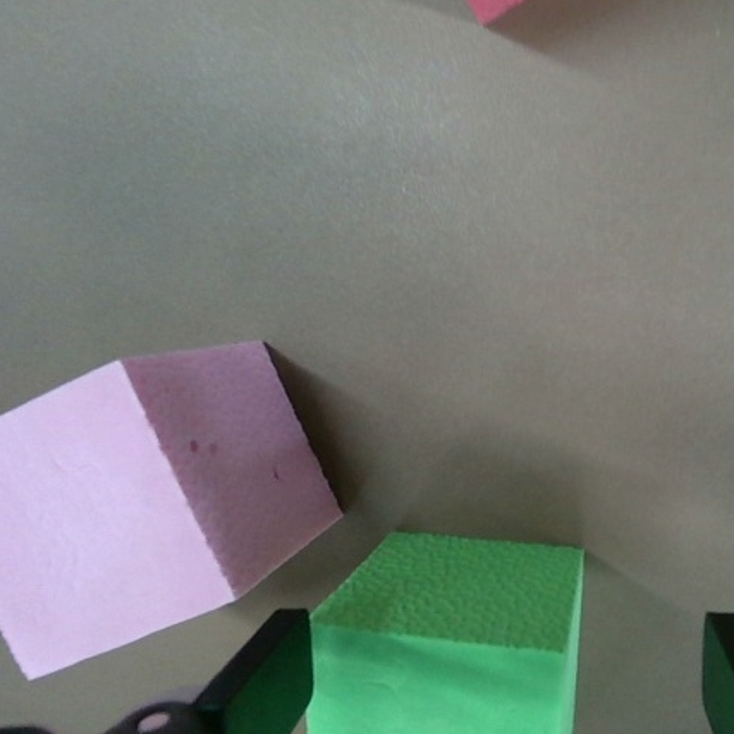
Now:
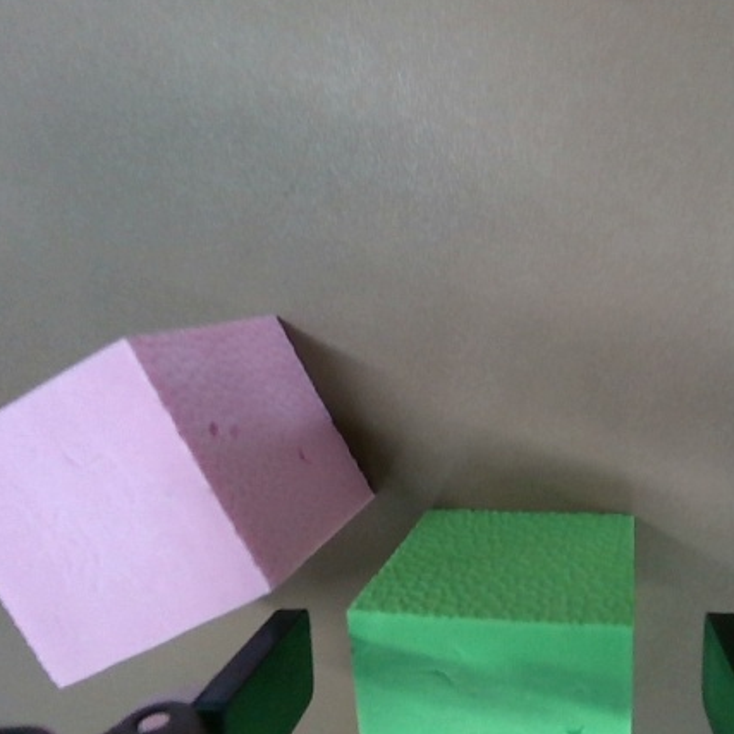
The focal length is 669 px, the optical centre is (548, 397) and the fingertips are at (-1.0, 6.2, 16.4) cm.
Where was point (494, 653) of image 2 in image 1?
[437, 671]
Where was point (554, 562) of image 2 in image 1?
[502, 589]
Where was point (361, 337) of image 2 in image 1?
[341, 366]
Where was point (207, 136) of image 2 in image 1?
[210, 172]
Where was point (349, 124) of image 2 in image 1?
[343, 171]
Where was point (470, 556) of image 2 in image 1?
[425, 578]
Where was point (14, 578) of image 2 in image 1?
out of view
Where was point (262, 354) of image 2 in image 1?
[246, 377]
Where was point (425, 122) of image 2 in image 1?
[412, 174]
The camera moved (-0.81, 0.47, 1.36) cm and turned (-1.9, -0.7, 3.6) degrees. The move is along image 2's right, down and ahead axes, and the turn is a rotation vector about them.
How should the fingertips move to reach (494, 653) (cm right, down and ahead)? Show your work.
Match in image 1: (437, 671)
Lens distortion: small
With the camera's turn undone = (437, 671) rotated by (1.9, 0.7, -3.6) degrees = (463, 651)
Disparity in x = 463 - 494 = -31 px
Pixels from centre = 463 - 548 = -85 px
Depth = (focal length × move right - pixels from centre × move ahead) / disparity = (669 × (-0.81) - (-85) × 1.36) / (-31) = (-541.89 - (-115.6)) / (-31) = -426.29 / (-31) = 13.8 cm
Right of the camera = (x - centre x) × depth / focal length = (494 - 548) × 13.8 / 669 = -1.1 cm
Down from the camera = (y - centre y) × depth / focal length = (653 - 397) × 13.8 / 669 = 5.3 cm
Offset = (right, down, depth) - fingertips = (-1.1, 5.3, 13.8) - (-1.0, 6.2, 16.4) = (-0.1, -0.9, -2.6) cm
Between the fingers? maybe
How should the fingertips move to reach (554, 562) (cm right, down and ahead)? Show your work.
Match in image 1: (502, 589)
Lens distortion: small
With the camera's turn undone = (502, 589) rotated by (1.9, 0.7, -3.6) degrees = (522, 567)
Disparity in x = 522 - 554 = -32 px
Pixels from centre = 522 - 548 = -26 px
Depth = (focal length × move right - pixels from centre × move ahead) / disparity = (669 × (-0.81) - (-26) × 1.36) / (-32) = (-541.89 - (-35.36)) / (-32) = -506.53 / (-32) = 15.8 cm
Right of the camera = (x - centre x) × depth / focal length = (554 - 548) × 15.8 / 669 = 0.1 cm
Down from the camera = (y - centre y) × depth / focal length = (562 - 397) × 15.8 / 669 = 3.9 cm
Offset = (right, down, depth) - fingertips = (0.1, 3.9, 15.8) - (-1.0, 6.2, 16.4) = (1.1, -2.3, -0.6) cm
Between the fingers? no
